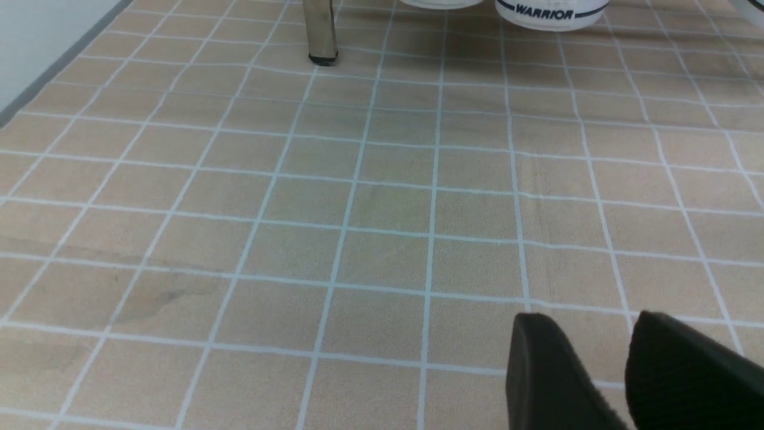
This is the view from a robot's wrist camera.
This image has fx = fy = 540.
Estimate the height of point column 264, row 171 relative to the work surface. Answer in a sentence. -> Measured up from the work surface, point column 264, row 171 is at 0.00 m.
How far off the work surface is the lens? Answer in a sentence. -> The lens's height over the work surface is 0.23 m.
